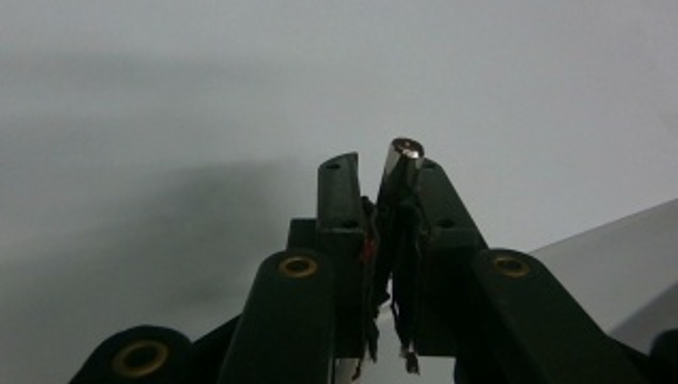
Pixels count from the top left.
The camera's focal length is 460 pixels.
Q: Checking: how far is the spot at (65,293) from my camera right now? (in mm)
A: about 99 millimeters
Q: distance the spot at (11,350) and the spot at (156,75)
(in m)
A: about 0.076 meters
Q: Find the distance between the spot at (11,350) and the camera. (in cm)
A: about 9.1 centimeters
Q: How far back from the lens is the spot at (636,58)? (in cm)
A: about 29.9 centimeters
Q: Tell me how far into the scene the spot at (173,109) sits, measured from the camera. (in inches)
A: about 5.0 inches
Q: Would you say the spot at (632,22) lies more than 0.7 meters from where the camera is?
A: no
